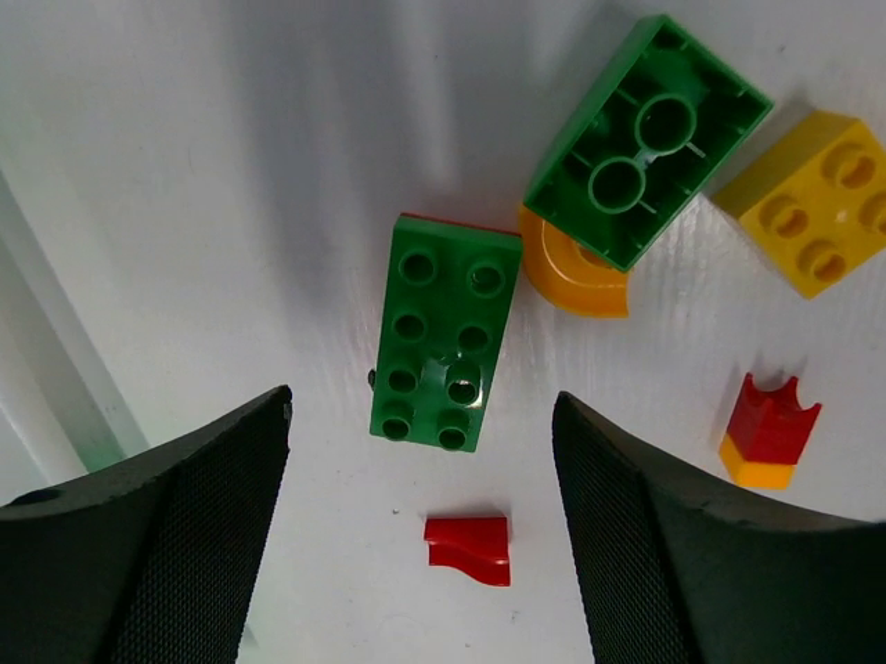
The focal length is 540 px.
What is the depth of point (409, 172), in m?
0.148
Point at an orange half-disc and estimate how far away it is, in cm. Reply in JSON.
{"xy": [571, 271], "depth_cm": 15.0}
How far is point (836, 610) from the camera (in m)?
0.047
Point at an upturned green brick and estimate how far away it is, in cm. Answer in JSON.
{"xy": [649, 139], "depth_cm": 12.2}
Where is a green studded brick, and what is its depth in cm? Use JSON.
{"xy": [436, 334], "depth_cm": 13.8}
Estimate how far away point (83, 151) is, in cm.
15.3
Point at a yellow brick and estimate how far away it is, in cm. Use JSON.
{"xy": [817, 201], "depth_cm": 12.5}
